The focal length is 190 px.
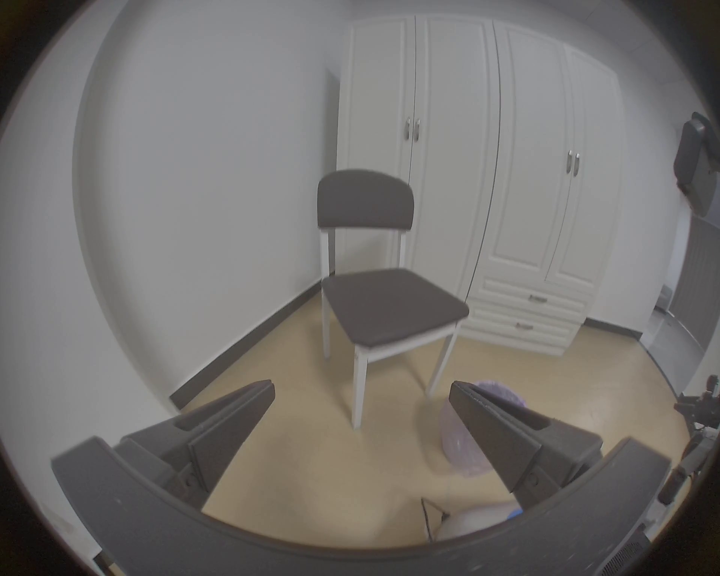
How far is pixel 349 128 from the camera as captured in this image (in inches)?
32.55

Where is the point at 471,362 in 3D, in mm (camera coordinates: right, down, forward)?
(589, 384, 898)

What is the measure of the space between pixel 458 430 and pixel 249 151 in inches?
48.36

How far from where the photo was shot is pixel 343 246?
1119 millimetres

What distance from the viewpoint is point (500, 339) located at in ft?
3.27

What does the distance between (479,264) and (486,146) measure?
1.857 ft

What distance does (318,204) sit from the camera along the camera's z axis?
59.4cm

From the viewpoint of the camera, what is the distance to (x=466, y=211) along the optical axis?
31.93 inches

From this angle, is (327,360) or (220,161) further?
(327,360)

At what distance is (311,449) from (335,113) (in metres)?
1.86

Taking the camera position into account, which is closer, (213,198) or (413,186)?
(213,198)

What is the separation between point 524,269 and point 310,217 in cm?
125.8

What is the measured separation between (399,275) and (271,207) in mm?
696

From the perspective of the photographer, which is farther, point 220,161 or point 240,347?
point 240,347

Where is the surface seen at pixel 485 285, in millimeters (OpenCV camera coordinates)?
(664, -16, 909)

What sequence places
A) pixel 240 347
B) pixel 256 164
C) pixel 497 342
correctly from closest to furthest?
1. pixel 256 164
2. pixel 240 347
3. pixel 497 342

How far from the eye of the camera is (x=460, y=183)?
30.26 inches

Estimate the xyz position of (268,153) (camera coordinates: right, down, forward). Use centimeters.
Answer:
(-42.1, -63.2, 74.0)

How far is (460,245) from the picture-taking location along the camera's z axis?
888 millimetres

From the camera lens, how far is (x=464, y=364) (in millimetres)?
883

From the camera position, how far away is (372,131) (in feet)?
2.62

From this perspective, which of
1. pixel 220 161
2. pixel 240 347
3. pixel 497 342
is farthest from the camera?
pixel 497 342

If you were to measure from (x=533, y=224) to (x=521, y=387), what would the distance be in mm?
794
